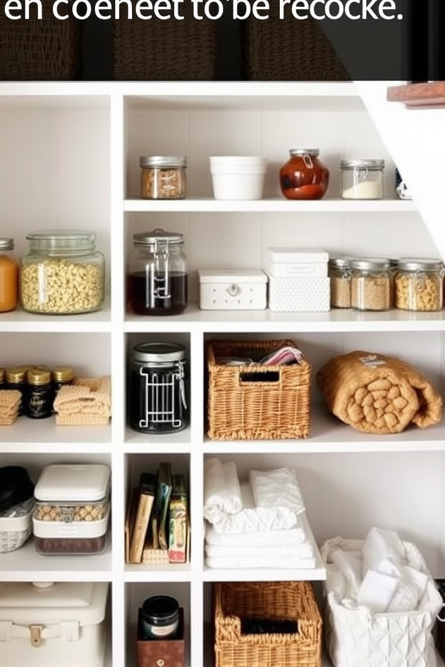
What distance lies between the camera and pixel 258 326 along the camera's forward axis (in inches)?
98.6

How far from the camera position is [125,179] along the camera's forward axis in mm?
2666

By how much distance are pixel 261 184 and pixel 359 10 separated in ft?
3.21

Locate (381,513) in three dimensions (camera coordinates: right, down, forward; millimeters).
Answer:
(495, 557, 3019)

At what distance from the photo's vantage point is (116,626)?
2.62 metres

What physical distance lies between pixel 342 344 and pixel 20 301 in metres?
0.97

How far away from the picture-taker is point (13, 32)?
239 centimetres

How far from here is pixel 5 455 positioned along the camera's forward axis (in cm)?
292

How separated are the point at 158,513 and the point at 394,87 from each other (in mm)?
1608

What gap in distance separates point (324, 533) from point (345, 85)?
139 centimetres

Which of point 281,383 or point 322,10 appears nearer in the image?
point 322,10

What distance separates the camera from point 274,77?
2448mm

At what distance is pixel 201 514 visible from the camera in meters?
2.59

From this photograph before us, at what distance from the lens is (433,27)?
1267 mm

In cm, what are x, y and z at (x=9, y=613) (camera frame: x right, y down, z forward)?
(-58, 77, 266)

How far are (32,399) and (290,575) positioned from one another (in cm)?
87

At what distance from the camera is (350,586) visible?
273cm

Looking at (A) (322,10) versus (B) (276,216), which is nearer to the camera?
(A) (322,10)

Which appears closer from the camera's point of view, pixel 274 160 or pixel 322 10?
pixel 322 10

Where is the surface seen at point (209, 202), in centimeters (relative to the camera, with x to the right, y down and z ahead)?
(-3, -34, 249)

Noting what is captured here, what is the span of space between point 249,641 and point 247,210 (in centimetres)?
116
